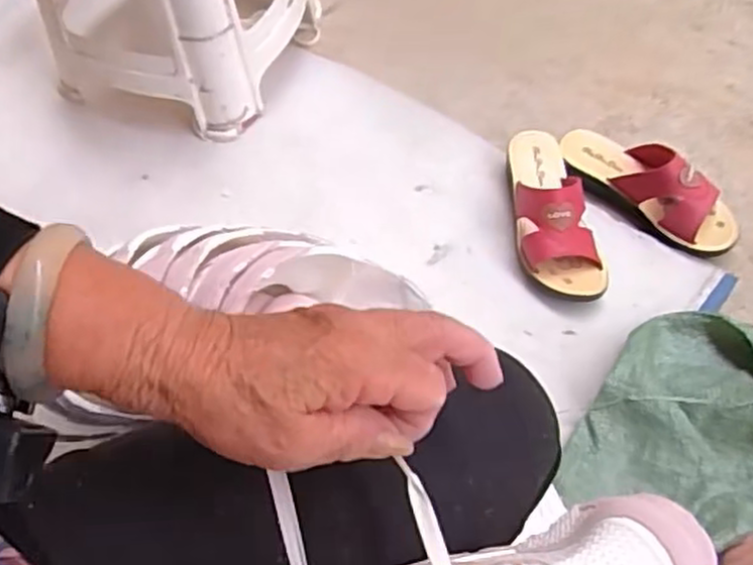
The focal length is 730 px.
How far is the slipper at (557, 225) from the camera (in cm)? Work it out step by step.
Opposite edges: (525, 131), (573, 299)
Physical size across the line of sight ~ 19.8 cm
Size in pixels = sqrt((573 - 525)**2 + (299 - 131)**2) = 175 px
Distance from the camera = focal length * physical size / size in pixels = 730 * 19.8 / 175 = 82.6 cm
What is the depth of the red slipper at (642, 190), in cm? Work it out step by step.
Opposite edges: (571, 130), (734, 245)
Physical size across the line of sight ~ 23.3 cm
Size in pixels = sqrt((734 - 571)**2 + (245 - 130)**2) = 199 px
Distance from the camera = focal length * physical size / size in pixels = 730 * 23.3 / 199 = 85.5 cm
